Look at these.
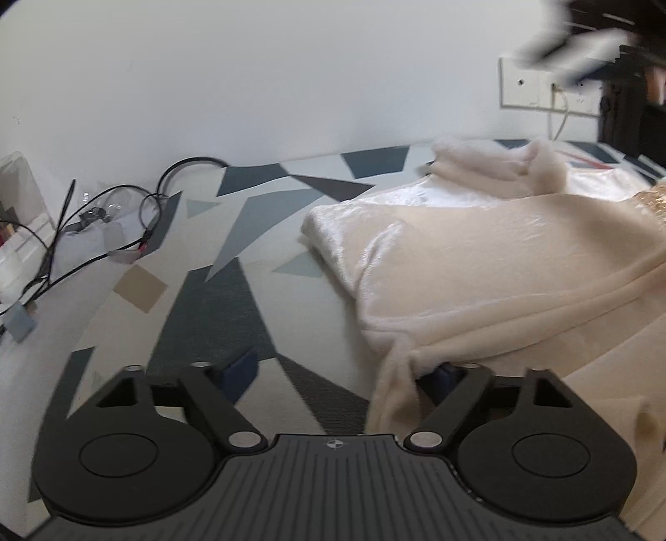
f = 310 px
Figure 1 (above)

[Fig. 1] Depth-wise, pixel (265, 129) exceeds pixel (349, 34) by 0.082 meters.
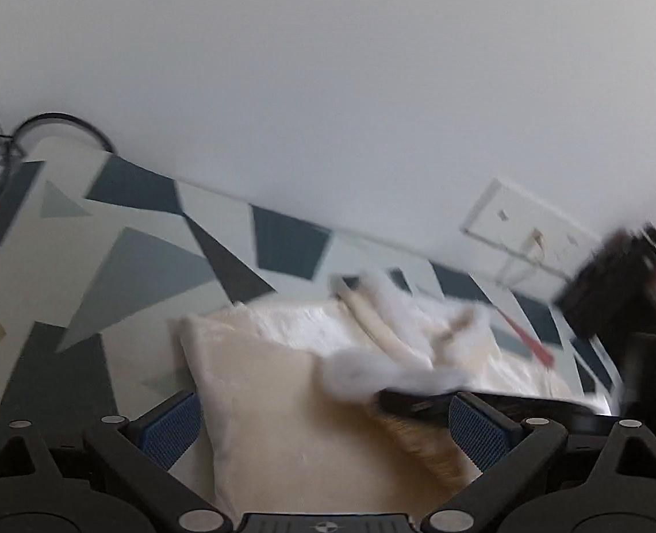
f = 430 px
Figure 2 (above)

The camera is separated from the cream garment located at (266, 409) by 0.287 meters.
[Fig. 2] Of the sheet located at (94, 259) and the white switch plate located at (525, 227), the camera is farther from the white switch plate.
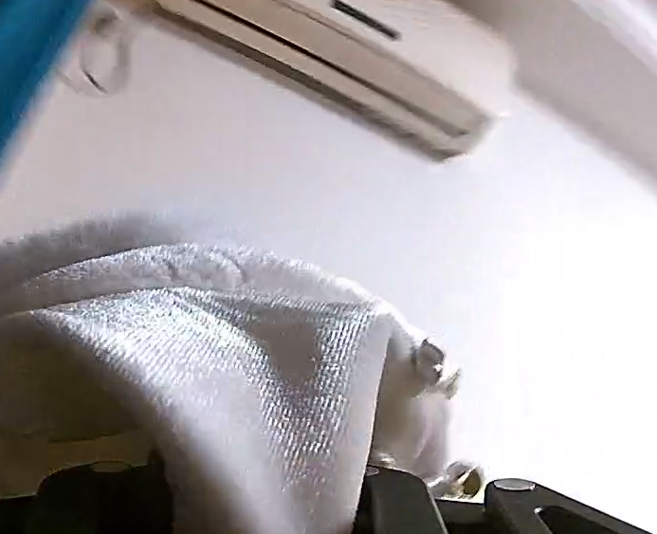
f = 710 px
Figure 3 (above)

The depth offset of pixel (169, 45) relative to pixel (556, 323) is -0.308 meters.
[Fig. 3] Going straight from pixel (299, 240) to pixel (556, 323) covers 0.697 meters.
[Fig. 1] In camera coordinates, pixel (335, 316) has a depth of 0.210 meters.
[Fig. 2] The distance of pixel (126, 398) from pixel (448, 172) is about 0.453 meters.
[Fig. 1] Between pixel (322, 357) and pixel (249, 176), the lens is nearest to pixel (322, 357).
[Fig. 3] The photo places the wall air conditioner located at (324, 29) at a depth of 1.417 meters.
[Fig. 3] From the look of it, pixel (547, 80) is 1.867 meters from the camera.
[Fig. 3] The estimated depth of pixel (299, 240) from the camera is 1.411 meters.
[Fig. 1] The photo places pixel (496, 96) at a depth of 0.408 meters.
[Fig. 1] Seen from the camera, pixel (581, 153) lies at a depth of 0.395 meters.
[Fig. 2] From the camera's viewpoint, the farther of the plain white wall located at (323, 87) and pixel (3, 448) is the plain white wall located at (323, 87).
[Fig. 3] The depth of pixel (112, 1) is 1.338 meters.
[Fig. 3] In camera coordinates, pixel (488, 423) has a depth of 1.531 meters.
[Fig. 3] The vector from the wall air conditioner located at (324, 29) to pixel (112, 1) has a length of 0.436 meters.
